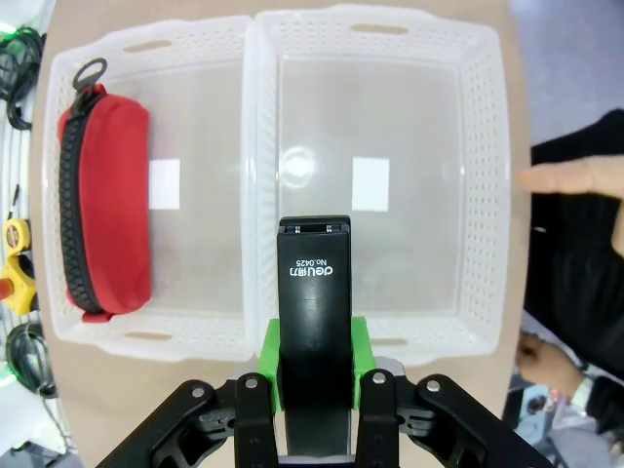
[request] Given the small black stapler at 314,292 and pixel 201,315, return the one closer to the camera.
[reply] the small black stapler at 314,292
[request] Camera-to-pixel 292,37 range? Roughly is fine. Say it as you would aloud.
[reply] twenty-nine centimetres
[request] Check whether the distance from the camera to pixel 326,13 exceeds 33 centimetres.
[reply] no
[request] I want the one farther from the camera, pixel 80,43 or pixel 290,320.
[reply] pixel 80,43
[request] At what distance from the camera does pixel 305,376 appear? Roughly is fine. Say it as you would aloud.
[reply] thirteen centimetres
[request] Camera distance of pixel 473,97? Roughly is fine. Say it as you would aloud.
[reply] twenty-nine centimetres
